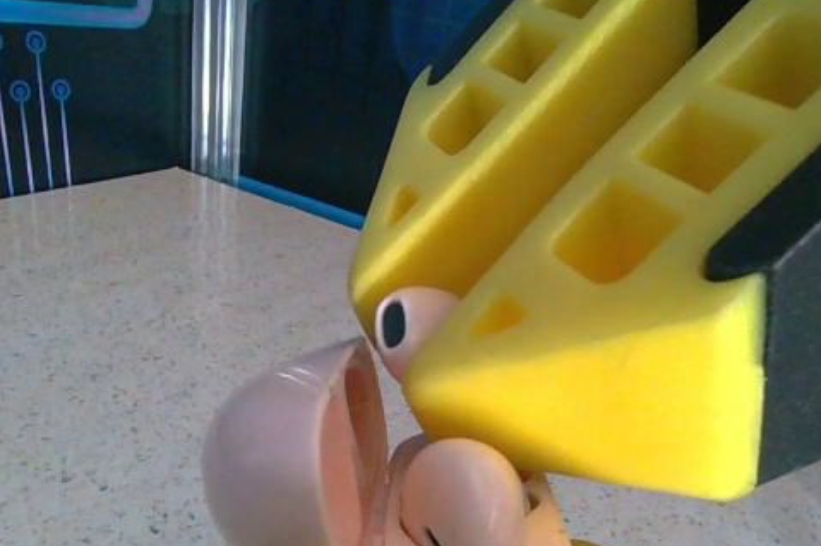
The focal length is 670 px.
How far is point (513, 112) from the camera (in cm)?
8.1
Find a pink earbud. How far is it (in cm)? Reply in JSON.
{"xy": [463, 504], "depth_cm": 6.3}
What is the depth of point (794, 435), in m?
0.073
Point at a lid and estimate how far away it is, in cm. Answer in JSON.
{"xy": [297, 440], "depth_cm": 6.0}
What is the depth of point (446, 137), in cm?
9.2
